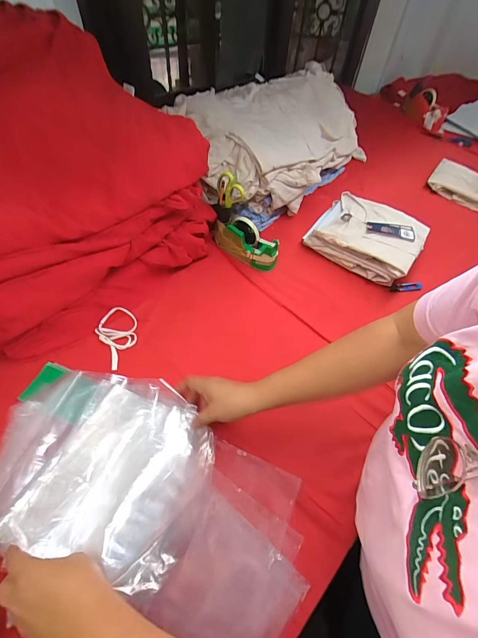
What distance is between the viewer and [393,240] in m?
0.788

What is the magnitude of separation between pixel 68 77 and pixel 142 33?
0.893 metres

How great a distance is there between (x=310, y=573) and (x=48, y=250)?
2.159 feet

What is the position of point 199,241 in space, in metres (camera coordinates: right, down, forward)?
(-0.095, -0.185, 0.731)

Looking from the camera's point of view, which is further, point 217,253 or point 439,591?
point 217,253

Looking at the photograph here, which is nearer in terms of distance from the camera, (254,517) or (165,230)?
(254,517)

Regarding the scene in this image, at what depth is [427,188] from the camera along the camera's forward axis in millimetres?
1115

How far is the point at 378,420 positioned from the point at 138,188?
2.101ft

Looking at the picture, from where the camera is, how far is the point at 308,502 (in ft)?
1.642

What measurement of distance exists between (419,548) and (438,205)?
1202 mm

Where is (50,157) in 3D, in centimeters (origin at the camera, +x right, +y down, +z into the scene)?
(-32.8, -28.1, 53.4)

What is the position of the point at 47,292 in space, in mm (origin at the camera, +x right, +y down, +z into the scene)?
(-354, -49, 567)

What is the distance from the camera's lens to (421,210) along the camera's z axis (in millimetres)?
1112

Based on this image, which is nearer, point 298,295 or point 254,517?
point 254,517

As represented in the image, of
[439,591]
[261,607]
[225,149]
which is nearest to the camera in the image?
[439,591]

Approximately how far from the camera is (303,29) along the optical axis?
159.0 cm

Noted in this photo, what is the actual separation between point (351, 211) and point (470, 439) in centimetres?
75.5

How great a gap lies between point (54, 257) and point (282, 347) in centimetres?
49.6

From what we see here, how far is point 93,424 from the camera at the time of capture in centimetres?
47.8

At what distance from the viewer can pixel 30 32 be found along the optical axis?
549mm

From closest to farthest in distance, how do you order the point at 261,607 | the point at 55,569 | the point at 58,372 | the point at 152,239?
the point at 55,569 → the point at 261,607 → the point at 58,372 → the point at 152,239

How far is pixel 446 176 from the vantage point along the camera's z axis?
114.6cm

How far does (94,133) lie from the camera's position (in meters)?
0.555
